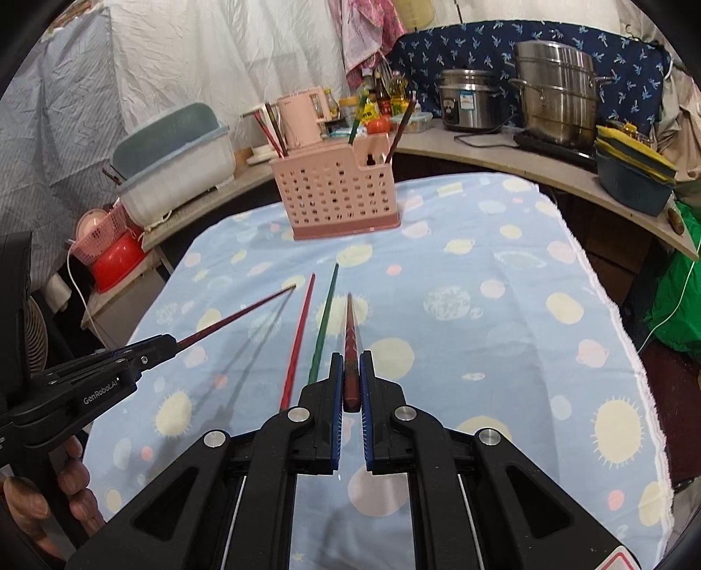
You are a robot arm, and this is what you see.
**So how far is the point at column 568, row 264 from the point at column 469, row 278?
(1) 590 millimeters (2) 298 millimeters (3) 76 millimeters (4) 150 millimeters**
4

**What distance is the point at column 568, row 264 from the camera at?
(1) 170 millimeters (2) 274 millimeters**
2

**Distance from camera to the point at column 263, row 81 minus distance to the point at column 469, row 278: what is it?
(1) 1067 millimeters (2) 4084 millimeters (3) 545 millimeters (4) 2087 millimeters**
3

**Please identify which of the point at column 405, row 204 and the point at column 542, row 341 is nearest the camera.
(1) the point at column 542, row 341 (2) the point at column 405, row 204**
1

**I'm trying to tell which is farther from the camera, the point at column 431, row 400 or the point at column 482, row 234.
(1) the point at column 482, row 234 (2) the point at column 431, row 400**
1

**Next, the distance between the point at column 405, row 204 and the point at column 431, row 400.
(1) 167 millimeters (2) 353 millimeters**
2

